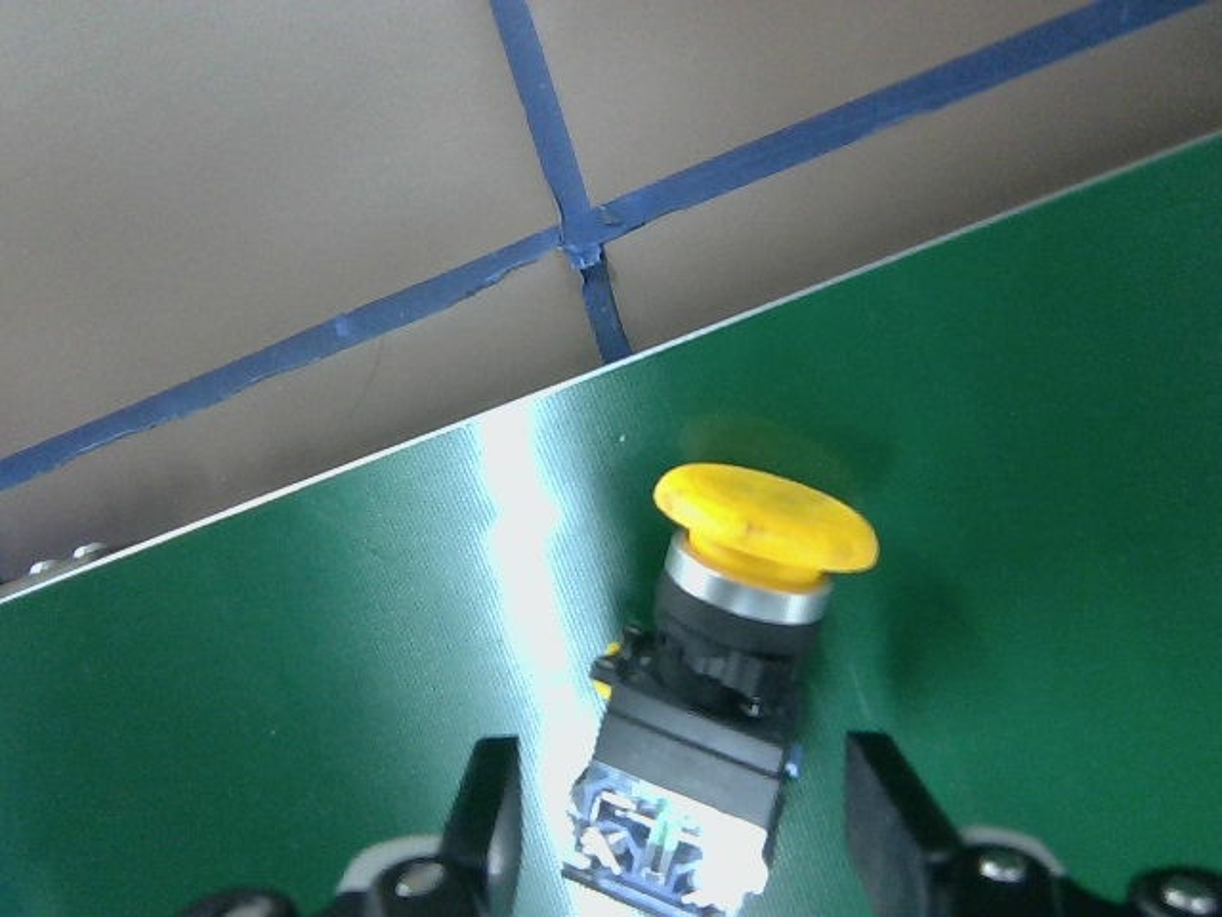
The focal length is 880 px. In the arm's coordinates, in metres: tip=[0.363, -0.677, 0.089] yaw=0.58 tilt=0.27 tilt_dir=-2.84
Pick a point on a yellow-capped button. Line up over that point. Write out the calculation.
Yellow-capped button: at (766, 530)
Going straight down, the gripper lands at: (682, 784)
Error right in the image ≈ 0.016 m
Error up in the image ≈ 0.047 m
Image right, in the arm's axes = (cos(yaw), sin(yaw)) = (cos(0.58), sin(0.58)) = (0.836, 0.548)
Image up, in the arm's axes = (-sin(yaw), cos(yaw)) = (-0.548, 0.836)
Move = error right * image right + error up * image up = 0.016 * (0.836, 0.548) + 0.047 * (-0.548, 0.836) = (-0.012, 0.048) m
Goal = tip + move = (0.363, -0.677) + (-0.012, 0.048) = (0.351, -0.629) m
Length of the move = sqrt((-0.012)^2 + 0.048^2) = 0.049 m
Already lined up (within 0.02 m)? 0.049 >= 0.02, so no
